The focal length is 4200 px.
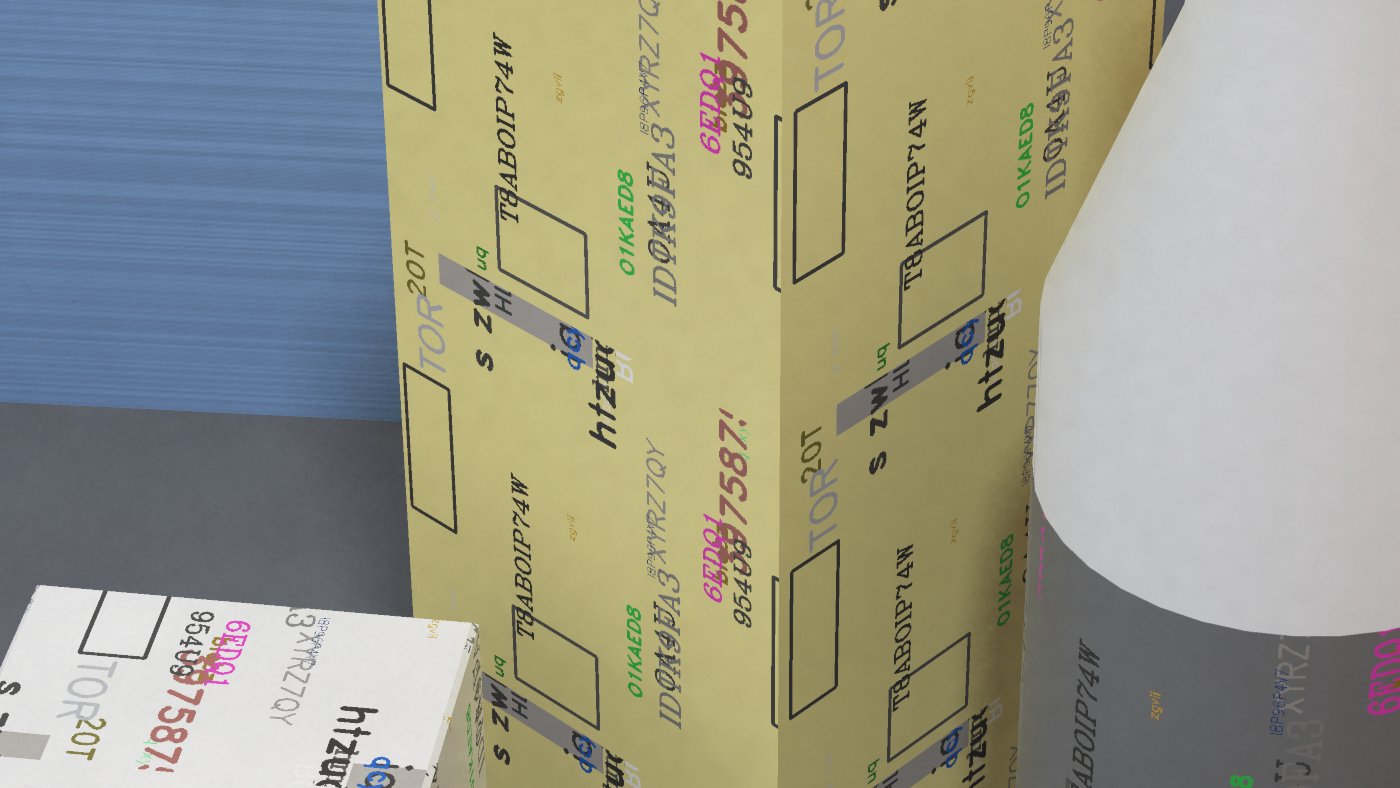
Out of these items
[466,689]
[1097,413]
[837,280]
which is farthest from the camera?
[466,689]

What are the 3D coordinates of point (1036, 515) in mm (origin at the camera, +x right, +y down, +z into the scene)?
(40, 14, 493)

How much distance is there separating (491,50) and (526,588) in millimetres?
82

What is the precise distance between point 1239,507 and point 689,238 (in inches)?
3.06

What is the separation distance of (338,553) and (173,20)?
89 millimetres

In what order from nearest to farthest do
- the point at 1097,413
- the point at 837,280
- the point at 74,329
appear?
the point at 1097,413 → the point at 837,280 → the point at 74,329

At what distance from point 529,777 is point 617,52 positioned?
126mm

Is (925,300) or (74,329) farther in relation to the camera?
(74,329)

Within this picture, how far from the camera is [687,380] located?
51.2cm

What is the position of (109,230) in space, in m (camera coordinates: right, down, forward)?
(-0.096, -0.027, 0.684)

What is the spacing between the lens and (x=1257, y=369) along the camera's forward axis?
0.456 metres

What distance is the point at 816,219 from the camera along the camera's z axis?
49.1 cm

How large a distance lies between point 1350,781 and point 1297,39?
0.303 feet

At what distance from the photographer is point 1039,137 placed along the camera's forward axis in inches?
20.46

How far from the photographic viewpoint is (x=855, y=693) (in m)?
0.541

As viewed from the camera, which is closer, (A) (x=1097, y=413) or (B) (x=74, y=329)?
(A) (x=1097, y=413)

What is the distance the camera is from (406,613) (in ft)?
2.164

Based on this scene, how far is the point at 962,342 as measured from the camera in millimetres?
526

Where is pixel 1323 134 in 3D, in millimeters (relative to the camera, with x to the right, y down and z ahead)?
(66, -28, 447)

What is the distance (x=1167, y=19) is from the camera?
0.807 metres

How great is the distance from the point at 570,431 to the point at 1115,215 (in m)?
0.096

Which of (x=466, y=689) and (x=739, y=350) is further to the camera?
(x=466, y=689)

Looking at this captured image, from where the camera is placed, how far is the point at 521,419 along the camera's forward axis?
54.1cm
